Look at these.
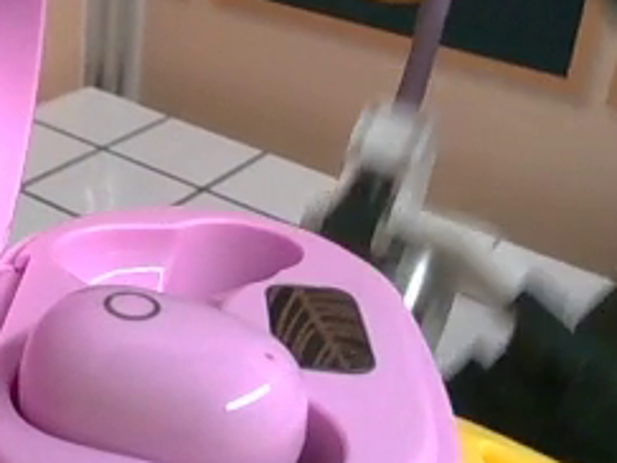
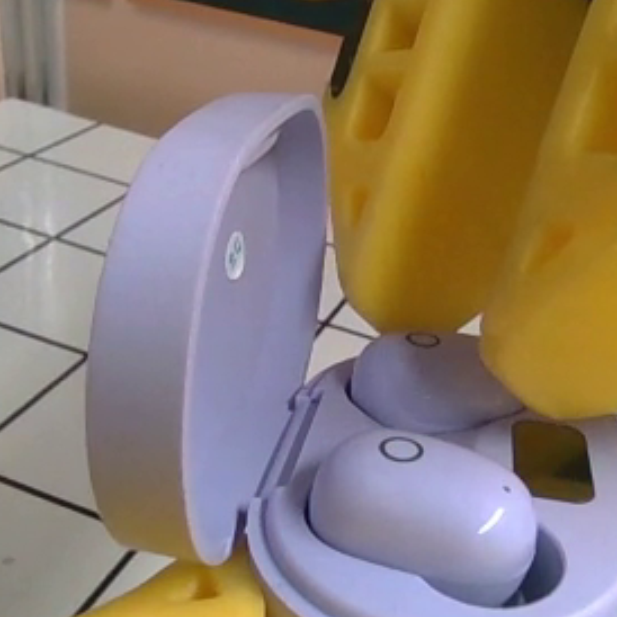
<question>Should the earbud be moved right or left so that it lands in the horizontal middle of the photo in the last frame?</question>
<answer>left</answer>
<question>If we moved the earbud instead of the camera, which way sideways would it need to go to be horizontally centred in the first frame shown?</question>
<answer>right</answer>
